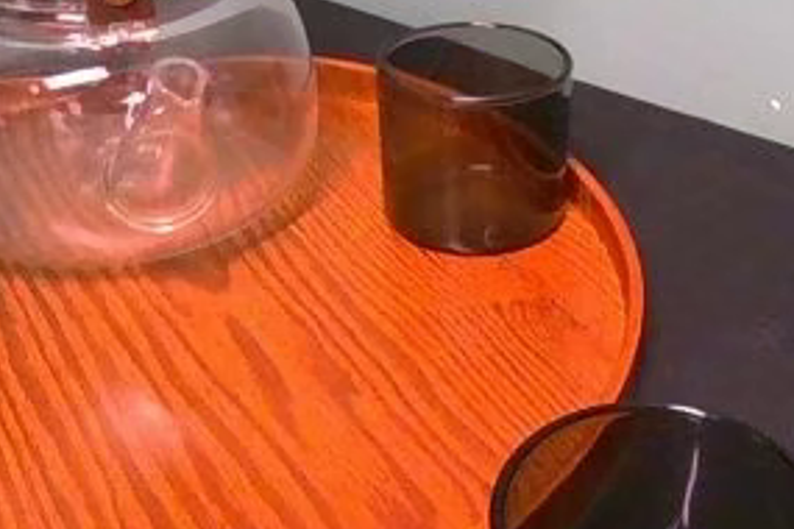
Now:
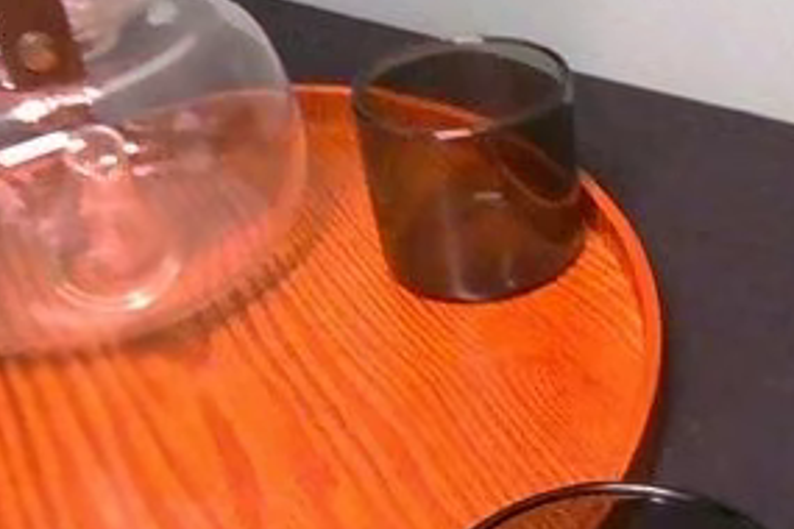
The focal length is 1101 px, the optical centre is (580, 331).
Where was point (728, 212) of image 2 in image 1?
[689, 200]
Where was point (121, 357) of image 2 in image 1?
[144, 278]
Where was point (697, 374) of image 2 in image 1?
[668, 326]
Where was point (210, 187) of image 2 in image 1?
[245, 129]
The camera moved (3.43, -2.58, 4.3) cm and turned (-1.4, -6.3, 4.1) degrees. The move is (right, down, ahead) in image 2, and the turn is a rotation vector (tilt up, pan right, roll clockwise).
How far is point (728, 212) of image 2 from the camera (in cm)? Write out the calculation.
Match in image 1: (689, 200)
Lens distortion: small
Without the rotation = (689, 200) rotated by (1.4, 6.3, -4.1) degrees = (803, 158)
Shift in x = 803 - 728 = 75 px
Pixels from centre = 803 - 580 = 223 px
Depth = (focal length * move right - pixels from centre * move ahead) / shift = (1101 * 3.43 - 223 * 4.3) / 75 = (3776.43 - 958.9) / 75 = 2817.53 / 75 = 37.6 cm
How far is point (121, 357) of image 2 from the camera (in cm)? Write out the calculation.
Match in image 1: (144, 278)
Lens distortion: small
Without the rotation = (144, 278) rotated by (1.4, 6.3, -4.1) degrees = (275, 279)
Shift in x = 275 - 121 = 154 px
Pixels from centre = 275 - 580 = -305 px
Depth = (focal length * move right - pixels from centre * move ahead) / shift = (1101 * 3.43 - (-305) * 4.3) / 154 = (3776.43 - (-1311.5)) / 154 = 5087.93 / 154 = 33.0 cm
